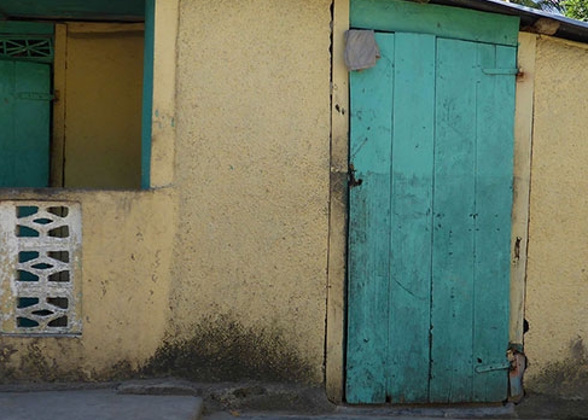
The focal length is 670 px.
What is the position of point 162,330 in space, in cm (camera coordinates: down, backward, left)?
(72, -401, 78)

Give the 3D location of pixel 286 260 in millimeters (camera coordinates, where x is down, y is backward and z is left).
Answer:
(310, -4125, 43)

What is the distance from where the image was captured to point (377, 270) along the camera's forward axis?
4.19 metres

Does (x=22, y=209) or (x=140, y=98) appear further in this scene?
(x=140, y=98)

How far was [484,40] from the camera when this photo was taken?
4.25 metres

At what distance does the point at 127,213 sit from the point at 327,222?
1205 millimetres

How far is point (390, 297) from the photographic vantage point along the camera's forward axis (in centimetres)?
420

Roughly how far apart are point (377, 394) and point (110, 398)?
1610mm

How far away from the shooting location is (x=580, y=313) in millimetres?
4323

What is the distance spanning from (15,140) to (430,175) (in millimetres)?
3250

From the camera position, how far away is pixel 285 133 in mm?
4133

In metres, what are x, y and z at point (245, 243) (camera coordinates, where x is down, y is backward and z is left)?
(0.20, -4.11, 0.29)

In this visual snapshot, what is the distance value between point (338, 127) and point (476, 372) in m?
1.80

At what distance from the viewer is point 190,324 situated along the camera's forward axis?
4045 millimetres

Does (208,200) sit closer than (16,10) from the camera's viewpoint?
Yes

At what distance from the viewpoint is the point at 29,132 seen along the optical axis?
5.32 m

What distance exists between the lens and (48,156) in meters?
5.34

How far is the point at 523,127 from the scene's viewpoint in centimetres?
428

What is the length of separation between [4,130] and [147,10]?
1.89m

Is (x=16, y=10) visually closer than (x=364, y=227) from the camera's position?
No

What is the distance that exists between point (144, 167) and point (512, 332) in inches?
101
